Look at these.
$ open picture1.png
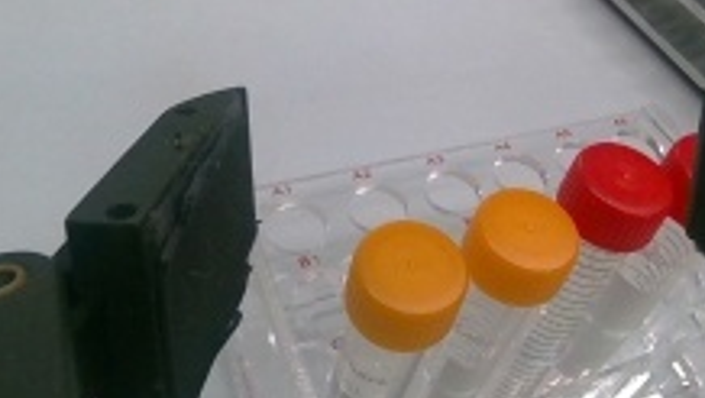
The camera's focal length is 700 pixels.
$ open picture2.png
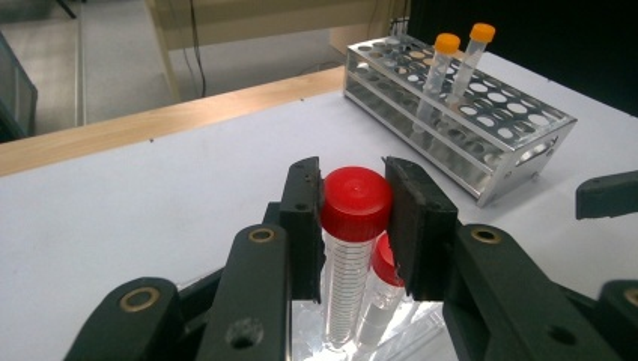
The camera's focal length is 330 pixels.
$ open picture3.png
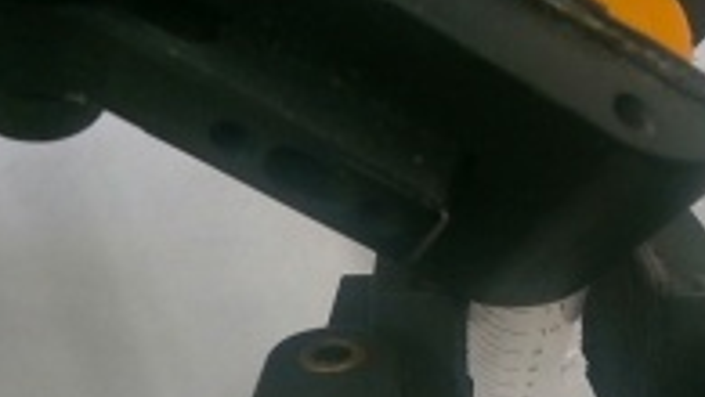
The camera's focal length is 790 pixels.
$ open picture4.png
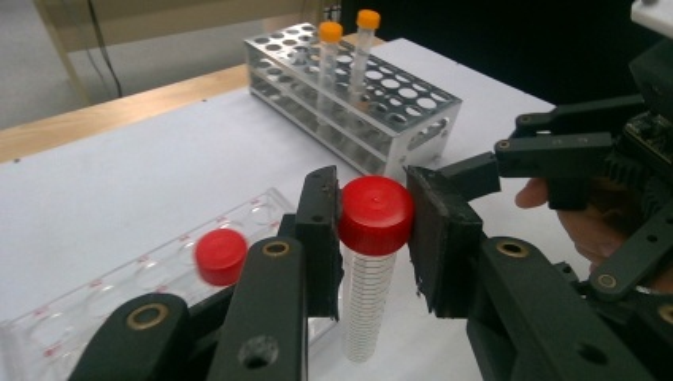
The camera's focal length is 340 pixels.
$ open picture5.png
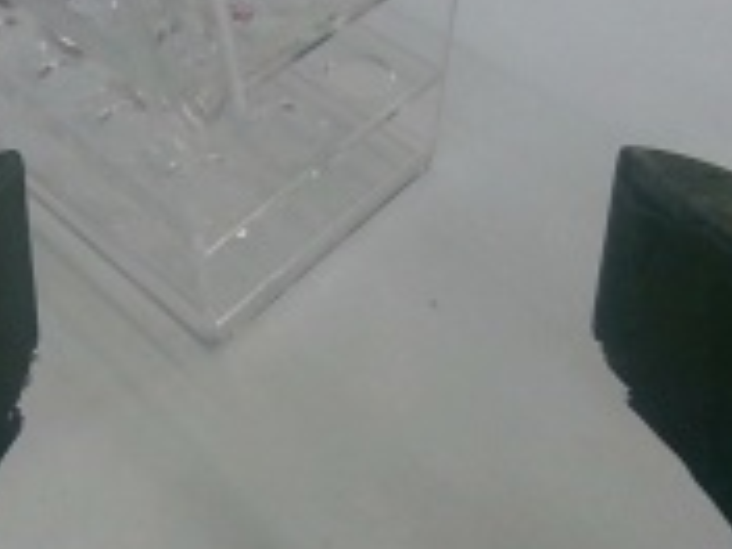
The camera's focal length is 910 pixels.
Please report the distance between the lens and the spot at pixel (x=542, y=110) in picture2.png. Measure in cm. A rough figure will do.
Roughly 32 centimetres.
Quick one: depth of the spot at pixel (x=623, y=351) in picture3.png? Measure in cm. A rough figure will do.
Maybe 8 centimetres.
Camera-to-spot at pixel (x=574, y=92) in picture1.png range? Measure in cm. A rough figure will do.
Its depth is about 35 centimetres.
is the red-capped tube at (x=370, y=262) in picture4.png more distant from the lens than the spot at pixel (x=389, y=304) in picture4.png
No.
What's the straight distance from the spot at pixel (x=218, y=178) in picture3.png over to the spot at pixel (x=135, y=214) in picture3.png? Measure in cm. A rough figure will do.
Just about 3 centimetres.
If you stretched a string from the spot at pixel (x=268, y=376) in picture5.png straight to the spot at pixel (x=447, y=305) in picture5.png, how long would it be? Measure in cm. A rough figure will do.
Best guess: 5 centimetres.
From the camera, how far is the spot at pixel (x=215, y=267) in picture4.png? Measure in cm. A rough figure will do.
I'd say 13 centimetres.
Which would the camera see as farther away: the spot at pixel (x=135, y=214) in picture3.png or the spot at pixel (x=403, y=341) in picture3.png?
The spot at pixel (x=135, y=214) in picture3.png is the more distant one.
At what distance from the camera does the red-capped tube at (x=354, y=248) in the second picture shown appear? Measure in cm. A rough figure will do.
Estimated at 10 centimetres.
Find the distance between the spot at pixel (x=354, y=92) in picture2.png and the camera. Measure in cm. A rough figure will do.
The camera is 44 centimetres from the spot at pixel (x=354, y=92) in picture2.png.
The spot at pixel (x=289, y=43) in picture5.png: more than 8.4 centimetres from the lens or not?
Yes.
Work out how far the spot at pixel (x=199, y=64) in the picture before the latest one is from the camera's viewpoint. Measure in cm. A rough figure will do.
Around 197 centimetres.
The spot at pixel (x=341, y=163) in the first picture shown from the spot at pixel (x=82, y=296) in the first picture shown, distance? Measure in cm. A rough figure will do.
Looks like 23 centimetres.
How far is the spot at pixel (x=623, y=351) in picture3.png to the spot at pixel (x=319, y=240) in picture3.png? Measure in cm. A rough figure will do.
16 centimetres or so.
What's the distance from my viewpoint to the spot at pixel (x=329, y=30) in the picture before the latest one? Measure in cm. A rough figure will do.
I'd estimate 31 centimetres.
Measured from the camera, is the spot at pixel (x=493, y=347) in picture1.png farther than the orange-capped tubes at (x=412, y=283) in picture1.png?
Yes.
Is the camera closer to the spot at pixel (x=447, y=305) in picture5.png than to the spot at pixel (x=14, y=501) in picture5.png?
No.
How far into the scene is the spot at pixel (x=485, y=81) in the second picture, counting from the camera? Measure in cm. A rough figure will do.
Roughly 36 centimetres from the viewpoint.
